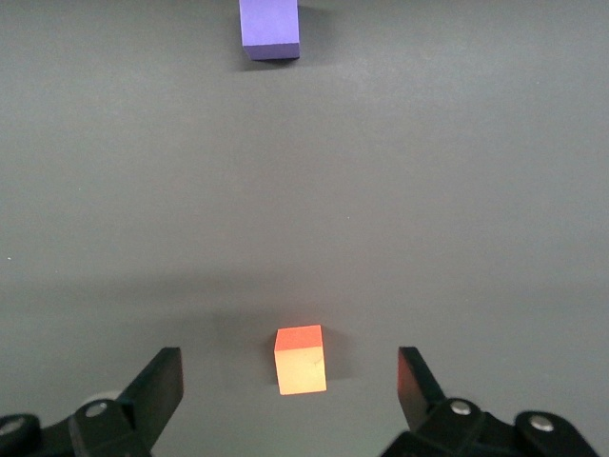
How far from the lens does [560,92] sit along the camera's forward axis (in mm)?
459

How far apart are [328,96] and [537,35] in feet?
0.87

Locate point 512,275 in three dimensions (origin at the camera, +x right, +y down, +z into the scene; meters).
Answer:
(0.283, 0.063, 0.504)

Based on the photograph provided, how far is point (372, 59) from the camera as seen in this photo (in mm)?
451

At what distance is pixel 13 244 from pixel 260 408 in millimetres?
412

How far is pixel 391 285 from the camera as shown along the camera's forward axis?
50.6 centimetres

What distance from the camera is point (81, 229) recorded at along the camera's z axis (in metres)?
0.49

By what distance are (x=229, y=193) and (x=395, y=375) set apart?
0.35 metres

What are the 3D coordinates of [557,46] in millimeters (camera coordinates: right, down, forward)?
(307, -226, 448)

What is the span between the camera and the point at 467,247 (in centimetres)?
49.6

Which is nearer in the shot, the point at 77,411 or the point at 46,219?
the point at 77,411

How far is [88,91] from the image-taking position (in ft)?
1.50

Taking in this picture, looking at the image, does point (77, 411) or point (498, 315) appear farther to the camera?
point (498, 315)

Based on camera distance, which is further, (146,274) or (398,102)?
(146,274)

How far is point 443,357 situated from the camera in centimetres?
52.8

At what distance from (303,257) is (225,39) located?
0.951 feet

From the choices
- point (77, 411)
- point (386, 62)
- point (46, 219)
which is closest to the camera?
point (77, 411)

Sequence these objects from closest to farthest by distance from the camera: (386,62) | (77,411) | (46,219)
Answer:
(77,411) → (386,62) → (46,219)

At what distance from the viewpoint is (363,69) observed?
1.487ft

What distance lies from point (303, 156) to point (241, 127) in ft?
0.28

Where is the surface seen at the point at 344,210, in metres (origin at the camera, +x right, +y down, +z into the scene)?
(0.050, -0.025, 0.486)

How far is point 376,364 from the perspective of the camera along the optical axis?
529 millimetres

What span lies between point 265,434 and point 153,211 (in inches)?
14.46
